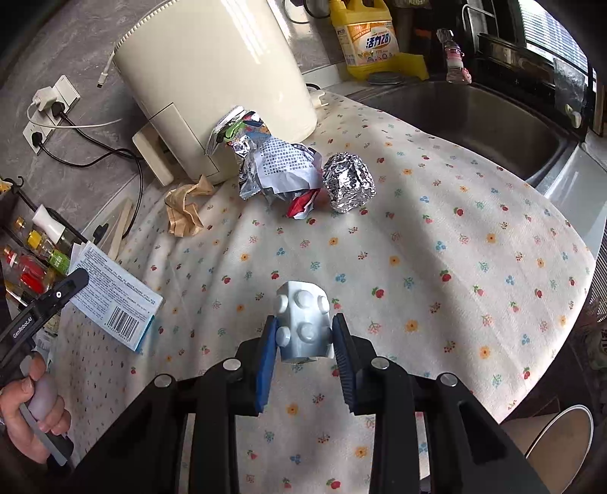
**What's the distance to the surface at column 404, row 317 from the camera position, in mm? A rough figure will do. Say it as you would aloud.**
One hundred twenty-nine millimetres.

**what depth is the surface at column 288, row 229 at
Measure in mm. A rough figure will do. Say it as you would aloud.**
Two hundred one millimetres.

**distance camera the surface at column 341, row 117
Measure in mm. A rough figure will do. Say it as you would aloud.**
Two hundred seventy millimetres.

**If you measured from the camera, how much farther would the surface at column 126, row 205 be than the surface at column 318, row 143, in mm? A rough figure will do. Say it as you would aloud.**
One hundred eleven millimetres.

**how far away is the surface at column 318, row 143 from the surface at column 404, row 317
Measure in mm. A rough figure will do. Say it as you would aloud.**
Two hundred twenty-eight millimetres.

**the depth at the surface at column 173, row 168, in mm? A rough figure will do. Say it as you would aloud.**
Three hundred twenty-one millimetres.

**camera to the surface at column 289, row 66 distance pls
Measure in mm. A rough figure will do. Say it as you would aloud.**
Two hundred two millimetres.

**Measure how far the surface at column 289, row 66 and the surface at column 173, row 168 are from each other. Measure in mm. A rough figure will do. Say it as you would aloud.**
Two hundred forty-two millimetres.

